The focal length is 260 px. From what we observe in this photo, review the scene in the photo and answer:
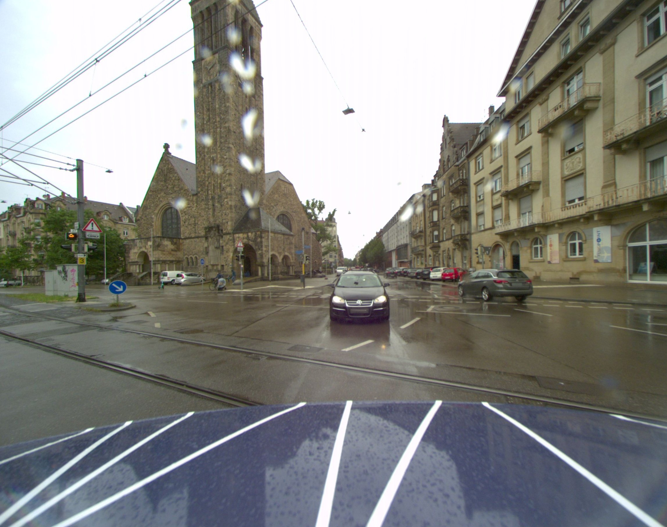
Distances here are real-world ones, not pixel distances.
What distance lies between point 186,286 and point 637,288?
127ft

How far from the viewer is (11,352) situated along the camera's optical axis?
624cm

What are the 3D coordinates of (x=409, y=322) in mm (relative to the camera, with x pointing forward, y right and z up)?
(8104, 2401, -1850)

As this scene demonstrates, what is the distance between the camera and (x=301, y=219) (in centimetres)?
5527

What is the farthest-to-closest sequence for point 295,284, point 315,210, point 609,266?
1. point 315,210
2. point 295,284
3. point 609,266

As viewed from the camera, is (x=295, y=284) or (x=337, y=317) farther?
(x=295, y=284)

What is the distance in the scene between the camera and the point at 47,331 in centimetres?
821

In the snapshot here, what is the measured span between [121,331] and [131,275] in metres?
41.6

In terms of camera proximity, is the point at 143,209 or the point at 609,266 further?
the point at 143,209

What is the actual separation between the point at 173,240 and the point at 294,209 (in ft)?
70.0

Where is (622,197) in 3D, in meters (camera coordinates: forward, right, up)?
(14.19, 16.63, 3.76)

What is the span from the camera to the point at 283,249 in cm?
3857

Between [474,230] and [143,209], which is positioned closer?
[474,230]

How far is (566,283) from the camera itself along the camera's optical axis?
1794 cm

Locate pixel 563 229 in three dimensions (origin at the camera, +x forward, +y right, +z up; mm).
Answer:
(18185, 16749, 2454)

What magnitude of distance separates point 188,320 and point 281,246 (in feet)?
95.8

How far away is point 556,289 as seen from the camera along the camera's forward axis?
1896cm

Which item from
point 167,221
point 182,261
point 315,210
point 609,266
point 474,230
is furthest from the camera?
point 315,210

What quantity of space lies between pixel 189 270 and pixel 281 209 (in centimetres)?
1843

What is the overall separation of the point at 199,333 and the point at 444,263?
1636 inches

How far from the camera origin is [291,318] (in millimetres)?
9073

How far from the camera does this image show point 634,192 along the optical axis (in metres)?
12.7

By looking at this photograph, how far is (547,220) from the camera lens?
19305 mm
